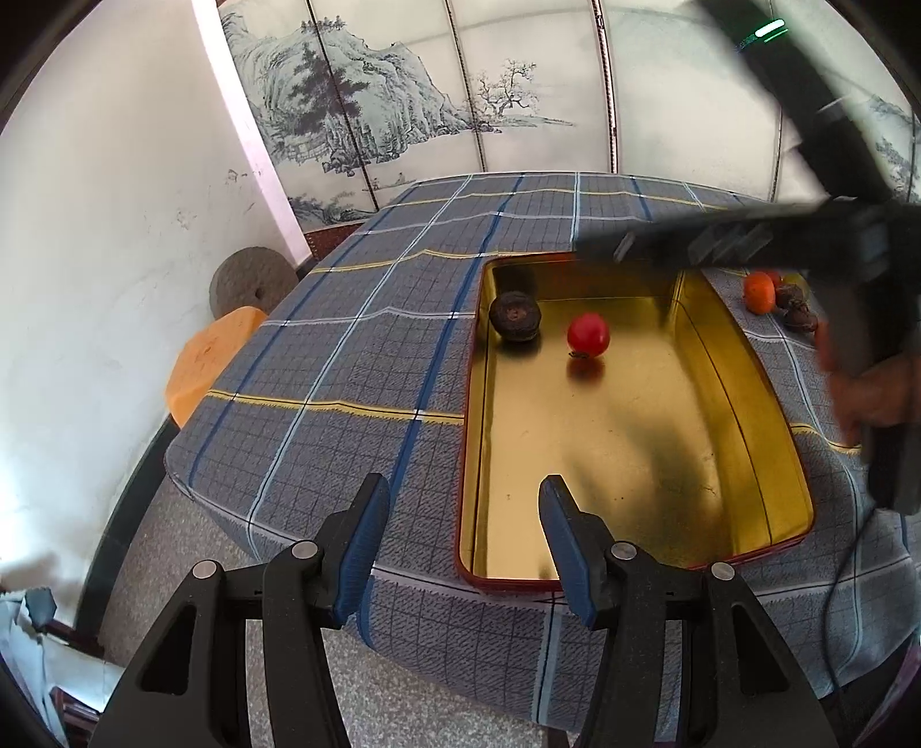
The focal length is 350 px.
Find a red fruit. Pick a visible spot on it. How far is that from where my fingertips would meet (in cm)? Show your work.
Where the fingertips would meet: pixel (461, 481), depth ≈ 13.1 cm
Red fruit: pixel (586, 336), depth ≈ 23.2 cm
Ahead = object depth - fingertip depth = 23.2 - 13.1 = 10.1 cm
Right of the fingertips ≈ 8.6 cm
Down from the fingertips ≈ -7.1 cm
Total distance = sqrt(ahead^2 + right^2 + down^2) = sqrt(10.1^2 + 8.6^2 + (-7.1)^2) = 15.0 cm
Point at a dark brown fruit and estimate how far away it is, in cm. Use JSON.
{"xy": [513, 312], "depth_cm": 25.9}
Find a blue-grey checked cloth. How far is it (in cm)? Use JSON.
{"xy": [350, 385], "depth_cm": 27.7}
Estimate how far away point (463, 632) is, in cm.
15.0
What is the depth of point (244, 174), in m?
1.206
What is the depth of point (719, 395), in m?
0.203
